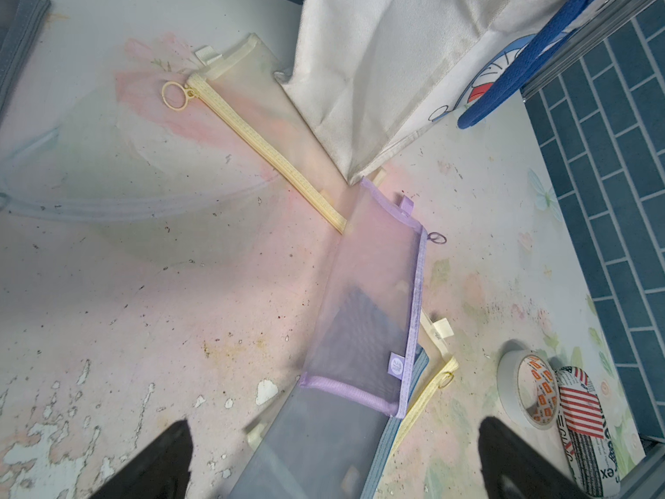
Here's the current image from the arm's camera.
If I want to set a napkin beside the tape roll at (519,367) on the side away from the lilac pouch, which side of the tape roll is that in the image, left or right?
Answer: Right
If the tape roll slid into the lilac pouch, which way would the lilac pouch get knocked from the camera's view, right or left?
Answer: Left
